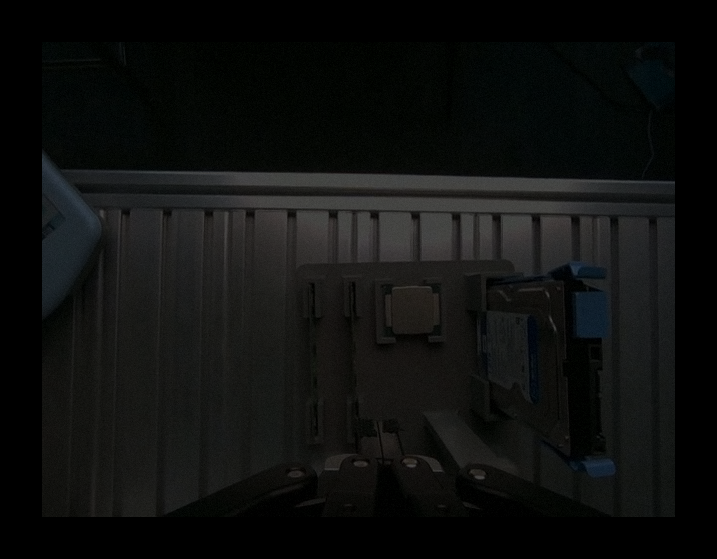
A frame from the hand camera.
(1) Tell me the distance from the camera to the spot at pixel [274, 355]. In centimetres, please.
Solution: 37.0 cm
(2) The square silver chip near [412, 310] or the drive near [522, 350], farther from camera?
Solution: the square silver chip
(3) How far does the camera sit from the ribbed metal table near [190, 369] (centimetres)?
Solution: 36.6 cm
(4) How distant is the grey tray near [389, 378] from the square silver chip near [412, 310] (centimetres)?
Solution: 6.8 cm
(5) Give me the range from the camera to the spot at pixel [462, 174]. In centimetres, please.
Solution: 124.9 cm
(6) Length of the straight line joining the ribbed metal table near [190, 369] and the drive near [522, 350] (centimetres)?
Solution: 29.1 cm
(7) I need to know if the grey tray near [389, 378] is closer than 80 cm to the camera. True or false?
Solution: true
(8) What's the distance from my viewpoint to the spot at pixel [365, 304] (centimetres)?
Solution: 36.4 cm
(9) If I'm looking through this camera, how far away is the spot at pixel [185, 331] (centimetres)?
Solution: 36.8 cm
